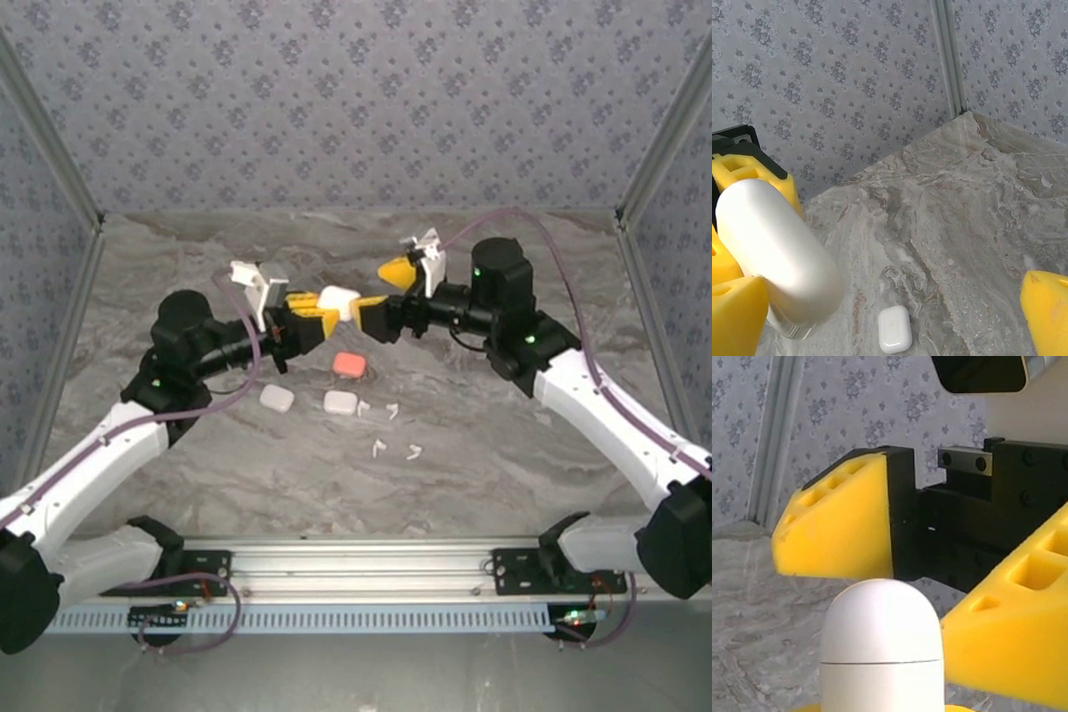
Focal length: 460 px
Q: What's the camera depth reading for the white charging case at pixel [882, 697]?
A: The camera depth at the white charging case at pixel [882, 697] is 2.6 inches.
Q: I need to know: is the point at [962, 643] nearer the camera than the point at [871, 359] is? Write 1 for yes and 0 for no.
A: 1
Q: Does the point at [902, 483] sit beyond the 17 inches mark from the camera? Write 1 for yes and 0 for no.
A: 0
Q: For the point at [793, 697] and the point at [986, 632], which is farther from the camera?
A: Looking at the point at [793, 697] and the point at [986, 632], the one further back is the point at [793, 697].
